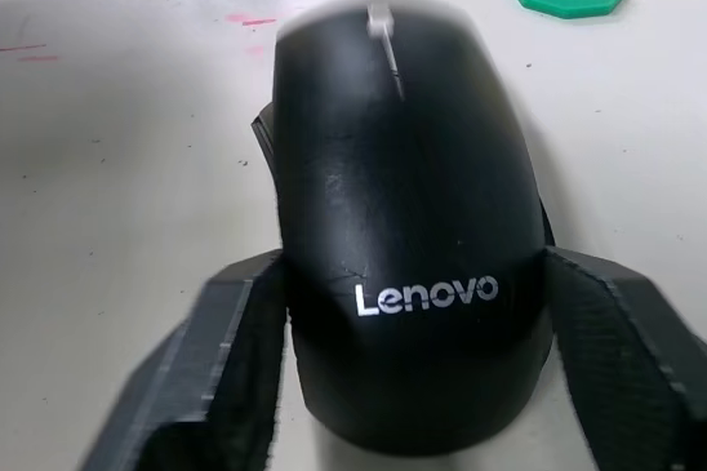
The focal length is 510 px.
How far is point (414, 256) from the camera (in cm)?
8.7
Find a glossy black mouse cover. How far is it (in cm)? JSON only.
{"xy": [410, 207], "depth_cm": 9.1}
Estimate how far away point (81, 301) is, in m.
0.12
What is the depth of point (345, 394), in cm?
8.8
